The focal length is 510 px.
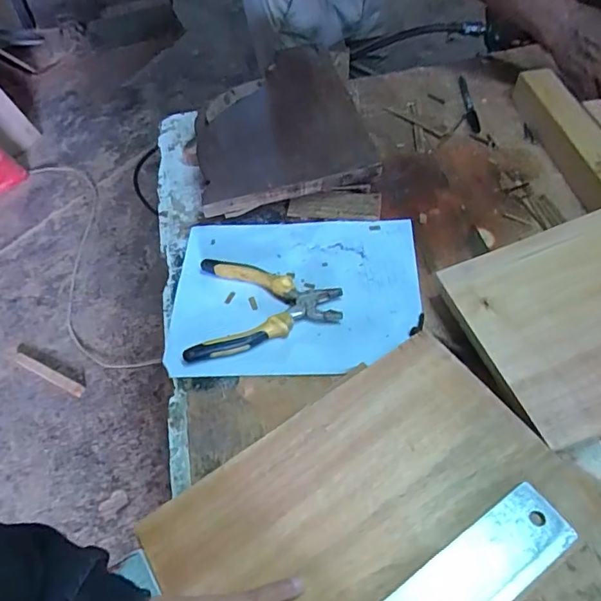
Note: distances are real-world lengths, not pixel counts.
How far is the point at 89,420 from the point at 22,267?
26.37 inches

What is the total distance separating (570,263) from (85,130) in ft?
7.194

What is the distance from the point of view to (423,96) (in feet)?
2.584

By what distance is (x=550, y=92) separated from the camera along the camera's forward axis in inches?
28.50

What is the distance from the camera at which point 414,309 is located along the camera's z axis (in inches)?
21.72

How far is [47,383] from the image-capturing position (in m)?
1.417

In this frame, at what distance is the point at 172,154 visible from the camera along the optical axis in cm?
76.3

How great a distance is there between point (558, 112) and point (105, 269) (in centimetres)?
141.3

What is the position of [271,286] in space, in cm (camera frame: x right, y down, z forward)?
(-3.2, -1.5, 56.7)

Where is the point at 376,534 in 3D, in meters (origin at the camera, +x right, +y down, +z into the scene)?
(0.057, 0.175, 0.380)

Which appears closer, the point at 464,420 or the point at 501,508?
the point at 501,508

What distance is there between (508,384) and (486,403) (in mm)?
30

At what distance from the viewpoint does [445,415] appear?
1.421 ft

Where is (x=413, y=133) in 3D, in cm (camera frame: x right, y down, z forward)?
(16.4, -24.2, 73.5)

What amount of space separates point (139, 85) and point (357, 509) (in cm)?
270.9

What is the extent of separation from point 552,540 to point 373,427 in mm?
151

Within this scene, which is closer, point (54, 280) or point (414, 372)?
point (414, 372)

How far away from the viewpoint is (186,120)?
811 millimetres

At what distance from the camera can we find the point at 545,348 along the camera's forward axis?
46.1 cm

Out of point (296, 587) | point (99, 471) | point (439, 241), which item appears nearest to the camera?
point (296, 587)

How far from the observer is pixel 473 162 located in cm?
69.6

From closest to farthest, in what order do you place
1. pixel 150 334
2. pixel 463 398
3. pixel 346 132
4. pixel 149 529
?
pixel 149 529 → pixel 463 398 → pixel 346 132 → pixel 150 334

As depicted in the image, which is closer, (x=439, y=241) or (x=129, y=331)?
(x=439, y=241)
